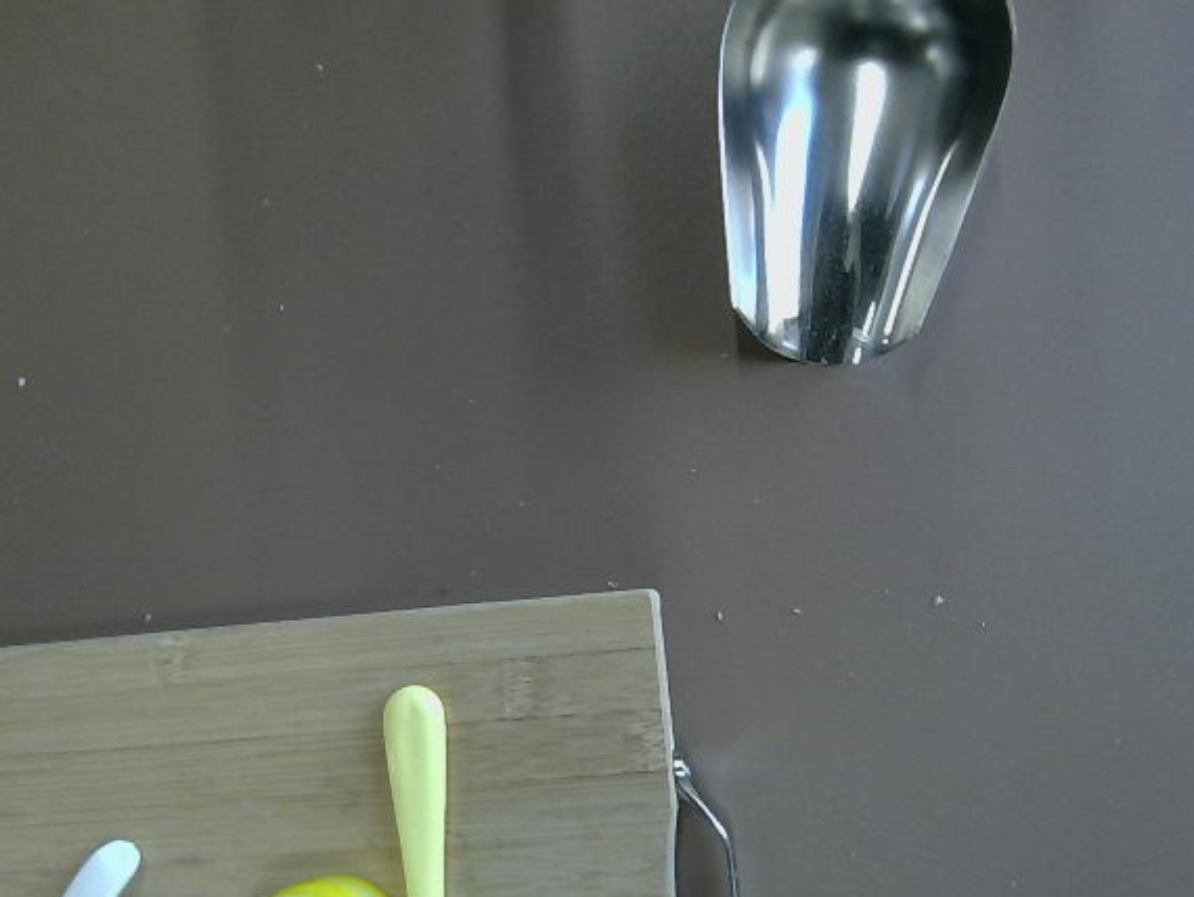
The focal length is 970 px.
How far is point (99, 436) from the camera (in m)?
0.39
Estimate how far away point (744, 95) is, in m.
0.33
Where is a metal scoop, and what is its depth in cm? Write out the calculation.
Pixel: (859, 110)
Opposite edges: (723, 181), (975, 181)
Span in the image = 975 - 723 = 252 px
True span ≈ 8.5 cm
Distance = focal length × true span / span in the image = 970 × 8.5 / 252 = 32.7 cm
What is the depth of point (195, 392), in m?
0.39
